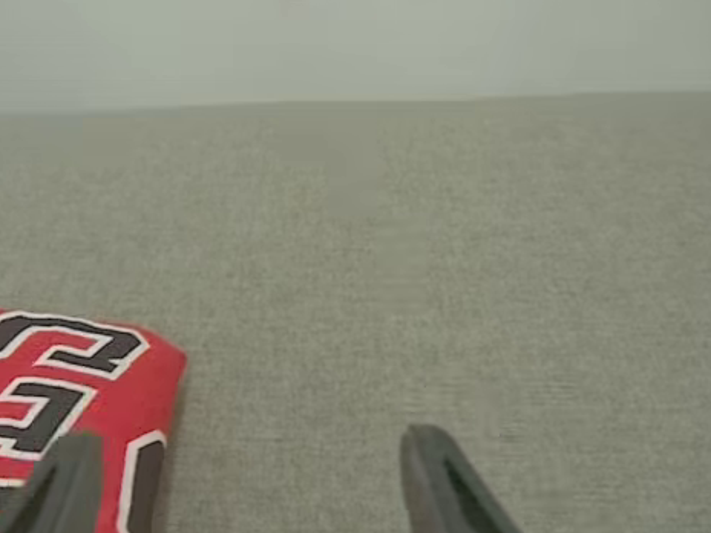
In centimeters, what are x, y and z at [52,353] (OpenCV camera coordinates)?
(-8.2, 2.2, 19.7)

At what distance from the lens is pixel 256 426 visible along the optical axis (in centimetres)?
22.1

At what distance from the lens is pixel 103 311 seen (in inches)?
10.23

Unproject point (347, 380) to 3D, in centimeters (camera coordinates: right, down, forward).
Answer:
(-0.3, 3.6, 23.7)

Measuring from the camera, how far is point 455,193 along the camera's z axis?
33.5 cm

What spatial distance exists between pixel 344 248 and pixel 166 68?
1.156ft

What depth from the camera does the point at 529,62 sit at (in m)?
0.60

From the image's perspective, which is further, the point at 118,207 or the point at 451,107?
the point at 451,107

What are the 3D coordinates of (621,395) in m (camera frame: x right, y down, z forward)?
(0.082, 0.040, 0.239)

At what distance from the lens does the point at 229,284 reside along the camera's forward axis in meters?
0.28

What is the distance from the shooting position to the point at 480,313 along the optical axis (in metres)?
0.27

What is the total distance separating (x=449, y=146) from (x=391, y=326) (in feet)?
0.47

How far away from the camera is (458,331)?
0.26m

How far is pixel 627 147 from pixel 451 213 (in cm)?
11.2

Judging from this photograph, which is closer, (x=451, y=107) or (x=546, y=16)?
(x=451, y=107)

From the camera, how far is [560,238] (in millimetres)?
309

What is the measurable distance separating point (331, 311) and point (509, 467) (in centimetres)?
8.5

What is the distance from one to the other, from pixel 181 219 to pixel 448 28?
33.9 centimetres

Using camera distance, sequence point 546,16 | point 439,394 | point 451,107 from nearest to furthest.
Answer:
1. point 439,394
2. point 451,107
3. point 546,16

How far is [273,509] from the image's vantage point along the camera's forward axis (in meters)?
0.20

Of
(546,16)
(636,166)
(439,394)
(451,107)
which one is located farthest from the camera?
(546,16)

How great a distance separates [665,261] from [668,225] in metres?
0.03
